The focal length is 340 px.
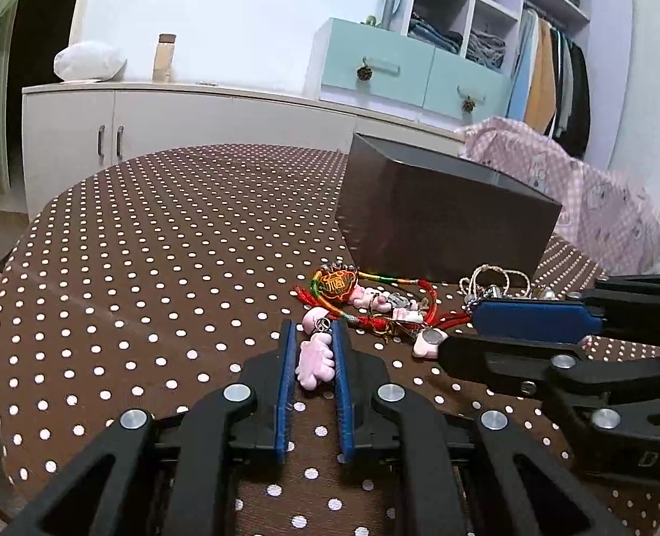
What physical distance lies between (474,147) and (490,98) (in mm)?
254

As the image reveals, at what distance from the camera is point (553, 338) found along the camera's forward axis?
117mm

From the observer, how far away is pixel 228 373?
0.111 metres

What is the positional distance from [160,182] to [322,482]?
0.865 feet

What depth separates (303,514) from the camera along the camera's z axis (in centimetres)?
7.3

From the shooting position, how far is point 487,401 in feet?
0.401

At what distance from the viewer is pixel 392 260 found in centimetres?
19.0

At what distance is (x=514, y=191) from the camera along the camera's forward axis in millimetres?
181

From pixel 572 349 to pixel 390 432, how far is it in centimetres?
6.3

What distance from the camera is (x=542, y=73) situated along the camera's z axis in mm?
965

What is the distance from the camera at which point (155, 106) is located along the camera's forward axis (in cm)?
81.0

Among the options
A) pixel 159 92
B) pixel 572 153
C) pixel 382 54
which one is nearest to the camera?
pixel 159 92

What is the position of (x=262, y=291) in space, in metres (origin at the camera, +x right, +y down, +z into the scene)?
(-0.032, 0.011, 0.158)

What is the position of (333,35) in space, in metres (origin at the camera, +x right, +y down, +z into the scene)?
(0.021, -0.730, 0.882)

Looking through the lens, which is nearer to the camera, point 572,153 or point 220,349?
point 220,349

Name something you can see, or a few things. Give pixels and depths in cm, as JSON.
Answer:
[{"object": "round table", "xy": [149, 257], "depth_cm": 15.9}, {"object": "pink cloth", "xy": [585, 192], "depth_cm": 69.1}, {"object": "pink foot-shaped charm", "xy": [315, 365], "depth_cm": 11.4}]

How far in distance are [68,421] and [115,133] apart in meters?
1.042

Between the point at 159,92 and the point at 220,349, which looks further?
the point at 159,92
